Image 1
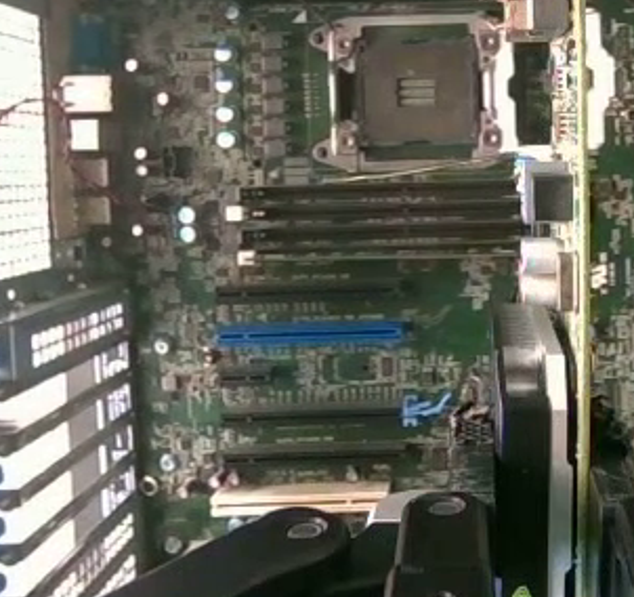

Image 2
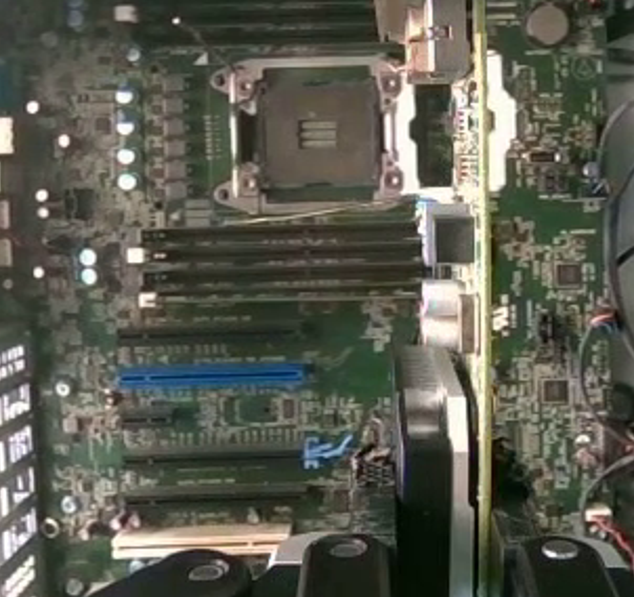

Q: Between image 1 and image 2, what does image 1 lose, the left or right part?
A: Right
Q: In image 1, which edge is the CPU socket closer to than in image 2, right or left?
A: Right
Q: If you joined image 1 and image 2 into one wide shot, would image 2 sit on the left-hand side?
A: No
